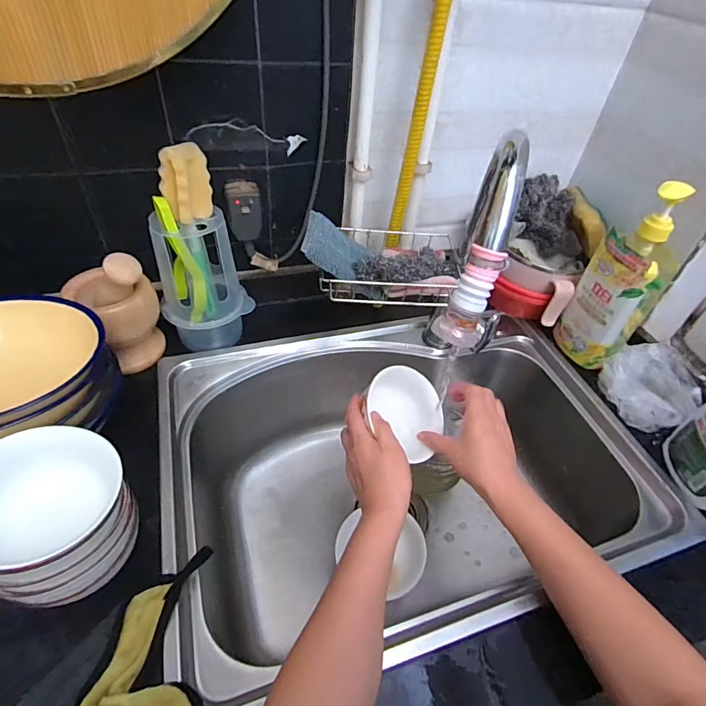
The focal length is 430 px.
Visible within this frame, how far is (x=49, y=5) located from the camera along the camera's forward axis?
318mm

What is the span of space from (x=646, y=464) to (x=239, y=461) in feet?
1.830

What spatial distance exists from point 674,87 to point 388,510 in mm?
647

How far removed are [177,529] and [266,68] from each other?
0.513 m

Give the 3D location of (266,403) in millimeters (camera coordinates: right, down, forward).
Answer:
(-141, 82, 706)

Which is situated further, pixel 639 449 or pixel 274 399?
pixel 274 399

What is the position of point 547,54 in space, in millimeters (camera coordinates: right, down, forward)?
(262, -401, 576)

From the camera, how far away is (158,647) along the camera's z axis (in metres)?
0.370

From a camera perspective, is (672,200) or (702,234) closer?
(672,200)

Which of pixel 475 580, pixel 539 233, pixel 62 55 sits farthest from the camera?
pixel 539 233

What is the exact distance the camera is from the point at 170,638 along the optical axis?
1.230 feet

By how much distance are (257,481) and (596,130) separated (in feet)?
2.520

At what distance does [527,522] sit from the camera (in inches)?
15.94

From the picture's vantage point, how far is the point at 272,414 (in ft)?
2.334

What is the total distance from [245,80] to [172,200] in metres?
0.159

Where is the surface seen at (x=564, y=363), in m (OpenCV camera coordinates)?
(0.324, 0.017, 0.652)

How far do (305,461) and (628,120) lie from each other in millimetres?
719

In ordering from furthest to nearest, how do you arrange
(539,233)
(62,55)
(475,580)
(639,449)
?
(539,233), (475,580), (639,449), (62,55)

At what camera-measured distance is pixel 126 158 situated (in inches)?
20.14

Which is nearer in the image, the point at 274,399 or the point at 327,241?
the point at 327,241

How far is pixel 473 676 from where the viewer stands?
1.235 ft

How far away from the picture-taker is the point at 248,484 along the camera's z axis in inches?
25.91

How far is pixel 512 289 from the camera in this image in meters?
0.676
